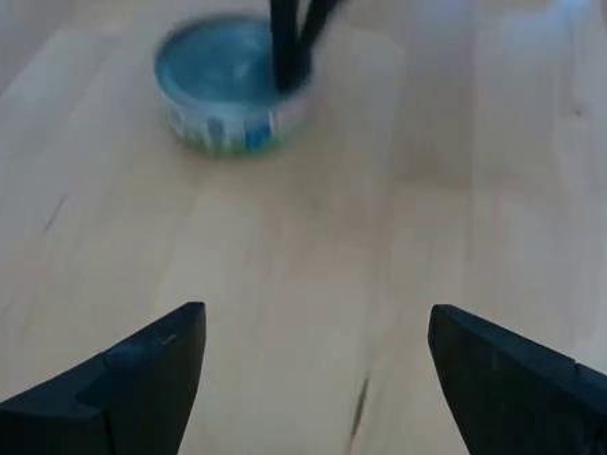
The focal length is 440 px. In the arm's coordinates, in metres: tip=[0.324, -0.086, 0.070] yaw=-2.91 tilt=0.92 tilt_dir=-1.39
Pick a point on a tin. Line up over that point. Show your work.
Tin: at (230, 82)
Where the gripper would land: (281, 401)
Error right in the picture ≈ -0.028 m
Error up in the picture ≈ 0.165 m
Picture right, in the arm's axes = (cos(yaw), sin(yaw)) = (cos(-2.91), sin(-2.91)) = (-0.973, -0.230)
Picture up, in the arm's axes = (-sin(yaw), cos(yaw)) = (0.230, -0.973)
Move = error right × picture right + error up × picture up = -0.028 × (-0.973, -0.230) + 0.165 × (0.230, -0.973) = (0.065, -0.154) m
New position = tip + move = (0.324, -0.086) + (0.065, -0.154) = (0.389, -0.240) m
Distance to move = √(0.065² + (-0.154)²) = 0.167 m
Lined up already (within 0.02 m)? 0.167 ≥ 0.02, so no
